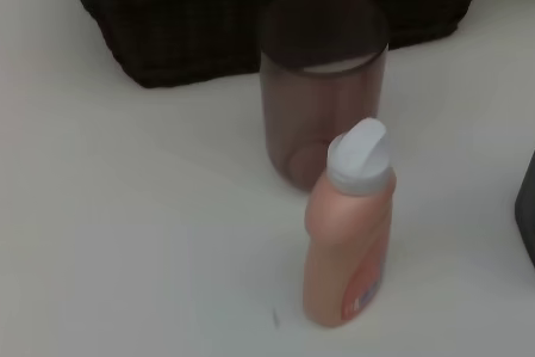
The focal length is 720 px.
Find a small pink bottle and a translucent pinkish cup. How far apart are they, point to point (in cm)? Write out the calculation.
Small pink bottle: at (349, 201), depth ≈ 31.7 cm
Translucent pinkish cup: at (323, 42), depth ≈ 36.8 cm
Gap across the image ≈ 8.6 cm
Depth gap = 36.8 - 31.7 = 5.1 cm
Distance = √(gap across the image² + depth gap²) = √(8.6² + 5.1²) = 10.0 cm
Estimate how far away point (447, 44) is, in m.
0.532
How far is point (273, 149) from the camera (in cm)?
43.4
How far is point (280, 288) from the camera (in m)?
0.413
